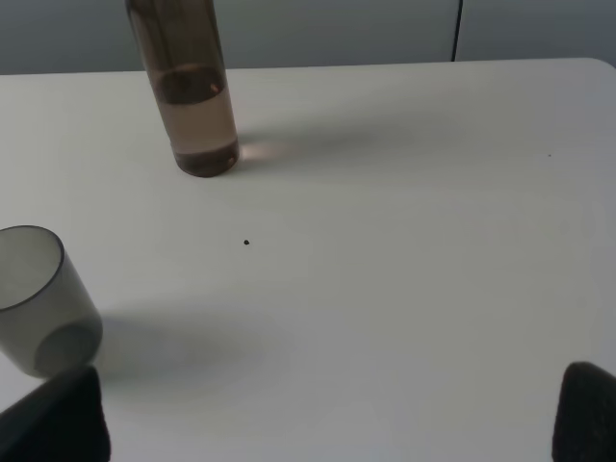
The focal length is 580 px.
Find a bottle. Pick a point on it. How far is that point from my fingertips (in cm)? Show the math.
Where the fingertips would meet: pixel (322, 378), depth ≈ 12.0 cm
Bottle: pixel (176, 31), depth ≈ 45.0 cm
Ahead = object depth - fingertip depth = 45.0 - 12.0 = 33.0 cm
Right of the fingertips ≈ -10.4 cm
Down from the fingertips ≈ -18.3 cm
Total distance = √(ahead² + right² + down²) = √(33.0² + (-10.4)² + (-18.3)²) = 39.1 cm
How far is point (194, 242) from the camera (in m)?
0.498
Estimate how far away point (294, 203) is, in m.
0.528
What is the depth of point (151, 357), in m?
0.420
